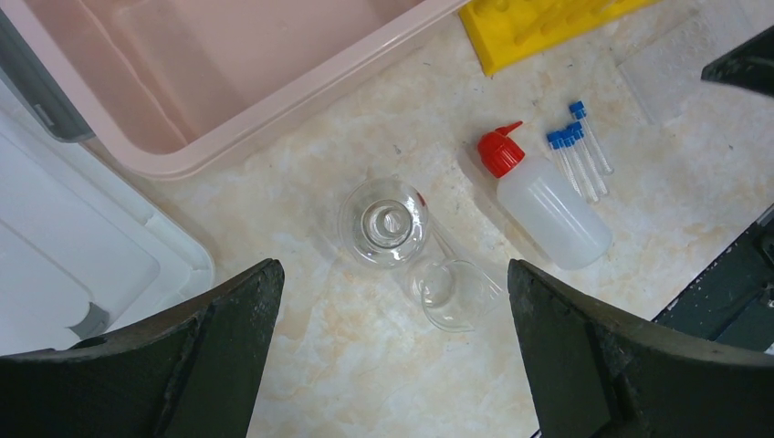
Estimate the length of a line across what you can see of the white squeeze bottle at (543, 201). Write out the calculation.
Real size ≈ 15.1 cm
Edge pixels: (487, 134), (593, 262)
Apparent size = √((593 − 487)² + (262 − 134)²) = 166 px
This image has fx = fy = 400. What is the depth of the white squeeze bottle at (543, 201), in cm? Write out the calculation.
Distance = focal length × real size ÷ apparent size = 400 × 15.1 ÷ 166 = 36.4 cm
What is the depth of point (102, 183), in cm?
32.7
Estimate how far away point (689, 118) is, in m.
0.436
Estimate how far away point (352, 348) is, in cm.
36.7
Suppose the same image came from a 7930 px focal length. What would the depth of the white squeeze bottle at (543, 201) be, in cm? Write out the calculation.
Distance = focal length × real size ÷ apparent size = 7930 × 15.1 ÷ 166 = 721.3 cm
